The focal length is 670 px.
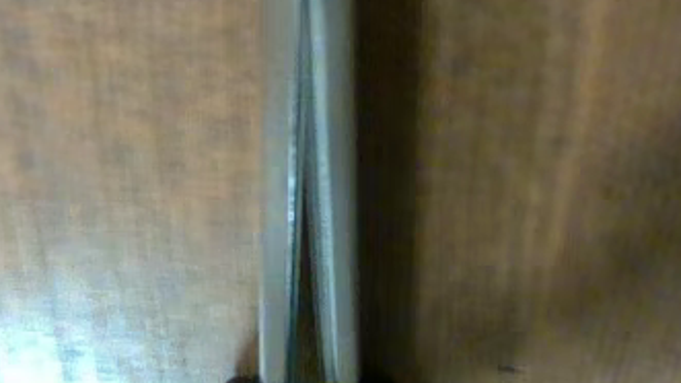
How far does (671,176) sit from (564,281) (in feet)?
0.06

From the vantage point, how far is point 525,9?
79mm

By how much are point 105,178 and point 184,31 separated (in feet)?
0.07

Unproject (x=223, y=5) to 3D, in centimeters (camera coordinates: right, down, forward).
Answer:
(-1.4, -2.2, 7.7)

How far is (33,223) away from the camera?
0.285 ft

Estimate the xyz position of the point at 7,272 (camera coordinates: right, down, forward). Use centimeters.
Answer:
(-4.5, 1.1, 8.9)

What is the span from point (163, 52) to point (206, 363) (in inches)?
1.75

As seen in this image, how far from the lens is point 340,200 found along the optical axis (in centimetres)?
8.6

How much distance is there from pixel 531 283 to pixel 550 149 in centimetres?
1.9

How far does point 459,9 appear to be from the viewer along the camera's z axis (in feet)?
0.26

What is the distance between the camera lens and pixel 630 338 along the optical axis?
0.10 metres

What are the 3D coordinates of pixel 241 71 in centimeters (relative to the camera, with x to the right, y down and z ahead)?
(-1.2, -1.5, 8.0)

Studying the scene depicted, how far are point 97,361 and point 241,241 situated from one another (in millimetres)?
29

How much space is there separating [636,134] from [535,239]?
1.8 cm

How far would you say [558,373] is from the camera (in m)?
0.10

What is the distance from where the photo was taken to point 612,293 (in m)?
0.09

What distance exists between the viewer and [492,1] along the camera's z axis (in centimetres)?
7.9

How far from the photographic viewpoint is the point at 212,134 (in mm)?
83
